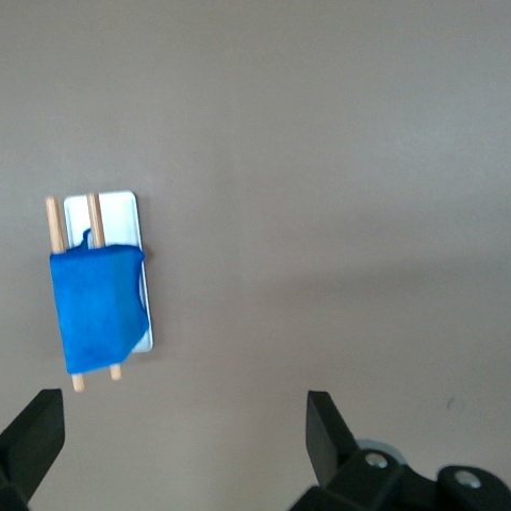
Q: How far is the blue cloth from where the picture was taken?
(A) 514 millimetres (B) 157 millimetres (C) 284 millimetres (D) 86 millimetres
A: (A)
